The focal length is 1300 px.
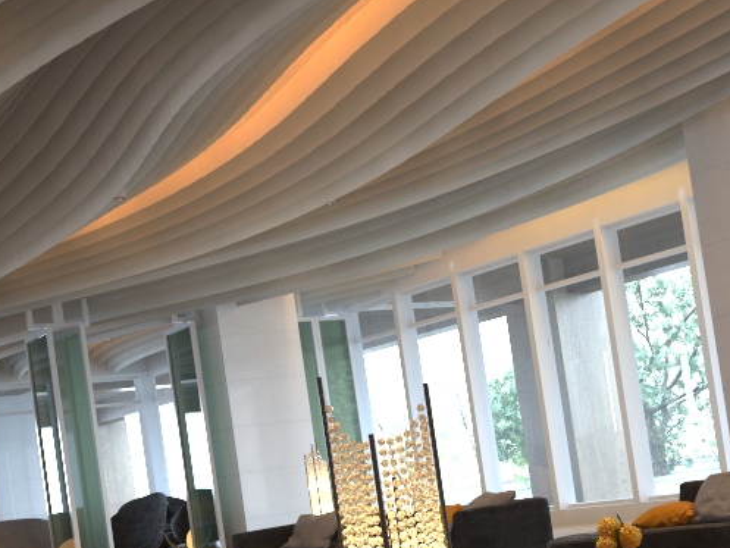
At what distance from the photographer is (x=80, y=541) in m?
16.4

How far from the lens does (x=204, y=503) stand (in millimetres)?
17908

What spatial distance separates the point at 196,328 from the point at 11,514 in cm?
738

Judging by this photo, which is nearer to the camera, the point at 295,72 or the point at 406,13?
the point at 406,13

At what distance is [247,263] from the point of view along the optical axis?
52.5 ft

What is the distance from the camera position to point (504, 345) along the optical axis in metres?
17.1

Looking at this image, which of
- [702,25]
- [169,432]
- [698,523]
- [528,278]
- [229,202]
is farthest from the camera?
[169,432]

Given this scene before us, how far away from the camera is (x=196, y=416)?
1801 cm

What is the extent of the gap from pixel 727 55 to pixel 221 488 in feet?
34.9

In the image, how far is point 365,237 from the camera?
15.0 metres

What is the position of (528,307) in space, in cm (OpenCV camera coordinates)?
(206, 42, 1640)

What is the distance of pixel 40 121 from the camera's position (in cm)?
1049

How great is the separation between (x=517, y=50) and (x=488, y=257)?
8.33 metres

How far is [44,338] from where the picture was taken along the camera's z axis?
55.6 ft

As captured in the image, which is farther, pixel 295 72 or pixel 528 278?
pixel 528 278

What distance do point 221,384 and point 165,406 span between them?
7.45 meters

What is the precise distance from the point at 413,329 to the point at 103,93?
992cm

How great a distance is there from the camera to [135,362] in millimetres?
24894

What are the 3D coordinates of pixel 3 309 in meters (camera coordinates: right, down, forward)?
(-4.32, 0.45, 16.21)

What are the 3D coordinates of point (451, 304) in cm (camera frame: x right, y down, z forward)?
(120, 43, 1799)

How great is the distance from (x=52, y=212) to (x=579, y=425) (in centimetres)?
714

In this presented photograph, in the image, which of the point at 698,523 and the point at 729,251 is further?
the point at 729,251

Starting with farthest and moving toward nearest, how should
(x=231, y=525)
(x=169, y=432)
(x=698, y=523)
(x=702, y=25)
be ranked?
(x=169, y=432) → (x=231, y=525) → (x=702, y=25) → (x=698, y=523)
